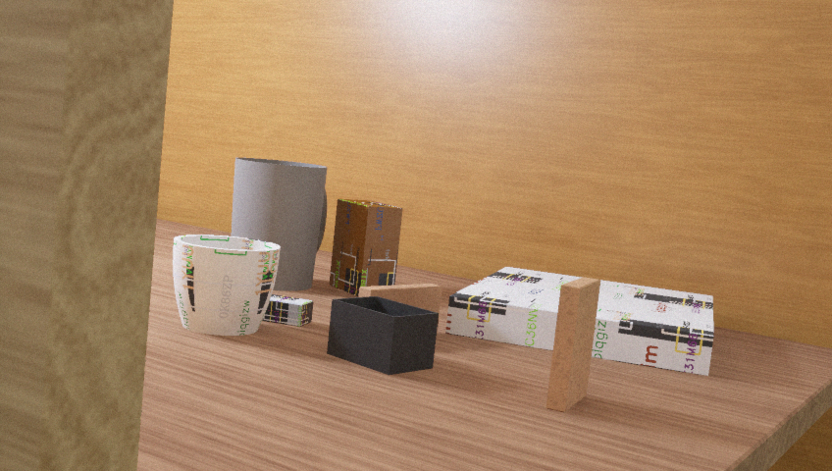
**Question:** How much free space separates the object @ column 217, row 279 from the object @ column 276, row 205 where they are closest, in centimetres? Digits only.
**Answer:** 15

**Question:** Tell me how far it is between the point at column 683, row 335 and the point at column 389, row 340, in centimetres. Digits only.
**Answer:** 27

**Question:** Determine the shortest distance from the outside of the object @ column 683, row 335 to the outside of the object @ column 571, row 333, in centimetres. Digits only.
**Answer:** 14

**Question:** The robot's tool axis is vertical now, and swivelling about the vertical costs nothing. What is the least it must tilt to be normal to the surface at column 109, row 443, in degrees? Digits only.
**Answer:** 90

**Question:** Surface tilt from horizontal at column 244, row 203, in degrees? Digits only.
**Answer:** 88

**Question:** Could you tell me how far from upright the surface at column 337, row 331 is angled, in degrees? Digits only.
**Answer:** 0

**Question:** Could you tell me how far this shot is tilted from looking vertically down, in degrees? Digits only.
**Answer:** 84

